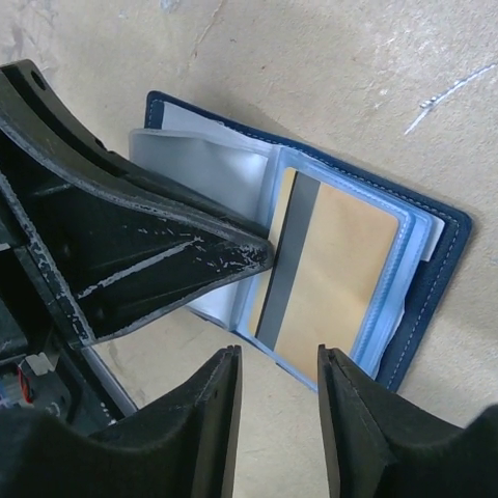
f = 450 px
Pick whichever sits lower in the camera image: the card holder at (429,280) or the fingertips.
The fingertips

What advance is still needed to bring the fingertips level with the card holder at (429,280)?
3 cm

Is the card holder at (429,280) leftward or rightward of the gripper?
Right

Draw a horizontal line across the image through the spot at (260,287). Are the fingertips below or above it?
Below

